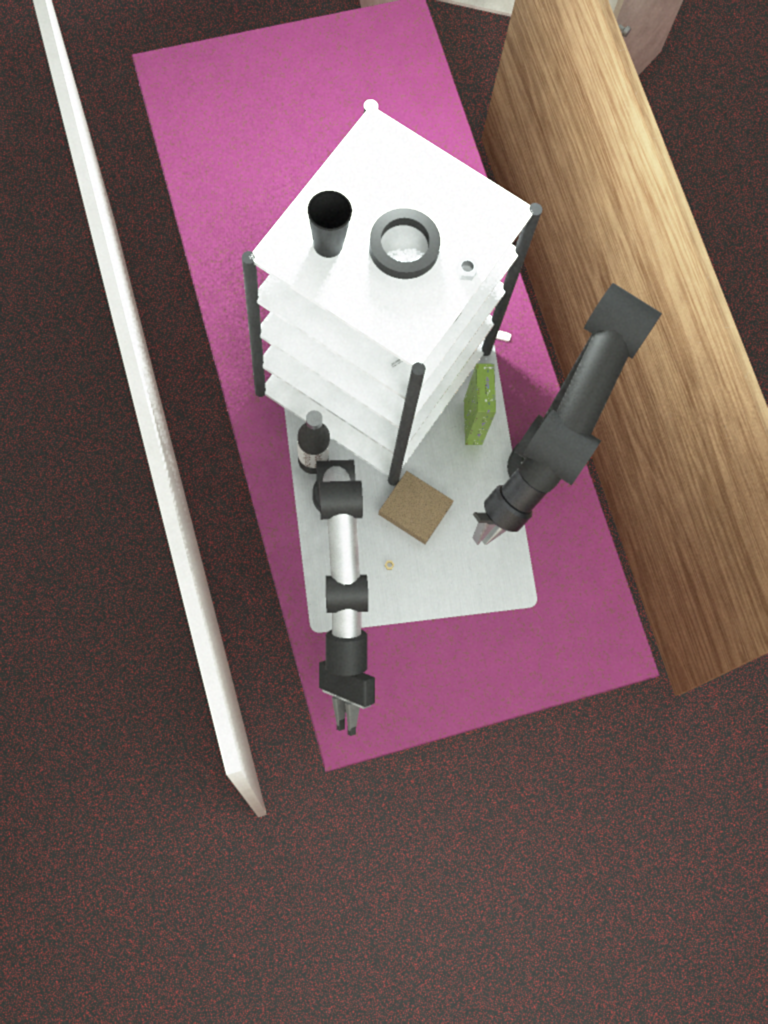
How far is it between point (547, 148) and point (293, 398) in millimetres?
962

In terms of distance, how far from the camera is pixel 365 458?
2.443 metres

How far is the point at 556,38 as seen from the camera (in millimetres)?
2699

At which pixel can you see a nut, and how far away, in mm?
(467,262), 1950 mm

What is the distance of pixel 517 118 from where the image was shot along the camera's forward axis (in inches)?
121.70

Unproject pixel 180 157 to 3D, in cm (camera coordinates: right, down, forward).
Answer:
(-42.5, -74.1, 261.5)

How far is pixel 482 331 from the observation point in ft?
7.818

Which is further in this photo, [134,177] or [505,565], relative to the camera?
[134,177]

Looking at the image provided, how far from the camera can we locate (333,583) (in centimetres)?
208.4

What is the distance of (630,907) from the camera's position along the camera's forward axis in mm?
2893

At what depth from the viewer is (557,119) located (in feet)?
9.250

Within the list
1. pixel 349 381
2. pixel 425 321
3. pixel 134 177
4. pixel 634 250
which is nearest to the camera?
pixel 425 321

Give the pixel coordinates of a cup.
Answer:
[329,216]

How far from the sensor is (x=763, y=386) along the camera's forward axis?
10.771 ft

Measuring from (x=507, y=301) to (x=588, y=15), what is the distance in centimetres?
66.5

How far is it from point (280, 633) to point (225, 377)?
77.8 centimetres

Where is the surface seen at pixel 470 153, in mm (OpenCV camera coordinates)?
(184, -762, 2661)

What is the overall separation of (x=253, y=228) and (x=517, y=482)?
0.930m
